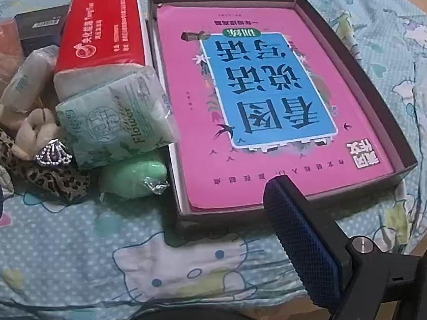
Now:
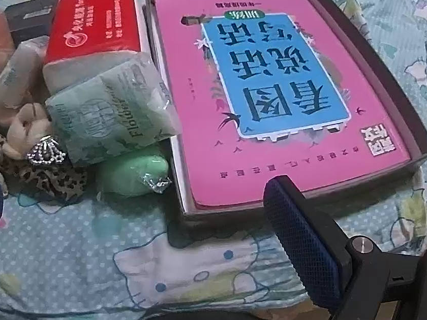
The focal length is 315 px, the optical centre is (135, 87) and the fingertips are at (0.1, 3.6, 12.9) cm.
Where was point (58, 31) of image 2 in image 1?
[68, 42]
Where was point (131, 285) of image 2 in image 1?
[129, 281]
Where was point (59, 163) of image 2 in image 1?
[65, 165]
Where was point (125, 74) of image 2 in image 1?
[132, 85]
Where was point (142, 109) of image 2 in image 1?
[145, 118]
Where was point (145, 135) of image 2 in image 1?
[147, 142]
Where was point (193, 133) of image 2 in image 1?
[189, 142]
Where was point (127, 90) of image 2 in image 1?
[133, 100]
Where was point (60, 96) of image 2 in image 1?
[69, 103]
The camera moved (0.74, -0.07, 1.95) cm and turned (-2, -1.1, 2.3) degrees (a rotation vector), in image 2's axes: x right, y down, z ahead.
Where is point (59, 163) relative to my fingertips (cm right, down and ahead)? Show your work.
Match in image 1: (65, 165)
Lens distortion: small
Without the rotation = (65, 165) rotated by (2, 1.1, -2.3) degrees = (75, 156)
Disparity in x = 75 - 59 = 16 px
Pixels from centre = 75 - 135 = -60 px
Depth = (focal length · move right - pixels from centre · move ahead) / disparity = (315 · 0.74 - (-60) · 1.95) / 16 = (233.1 - (-117)) / 16 = 350.1 / 16 = 21.9 cm
Right of the camera ≈ -5.6 cm
Down from the camera ≈ 5.5 cm
Offset = (right, down, depth) - fingertips = (-5.6, 5.5, 21.9) - (0.1, 3.6, 12.9) = (-5.7, 1.9, 9.0) cm
Between the fingers? no
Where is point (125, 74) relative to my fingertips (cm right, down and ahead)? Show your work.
Match in image 1: (132, 85)
Lens distortion: too large to triangulate
Depth by eye ≈ 19.2 cm
Right of the camera = (x - centre x) · depth / focal length = (125 - 135) · 19.2 / 315 = -0.6 cm
Down from the camera = (y - centre y) · depth / focal length = (74 - 87) · 19.2 / 315 = -0.8 cm
Offset = (right, down, depth) - fingertips = (-0.6, -0.8, 19.2) - (0.1, 3.6, 12.9) = (-0.7, -4.4, 6.3) cm
Between the fingers? no
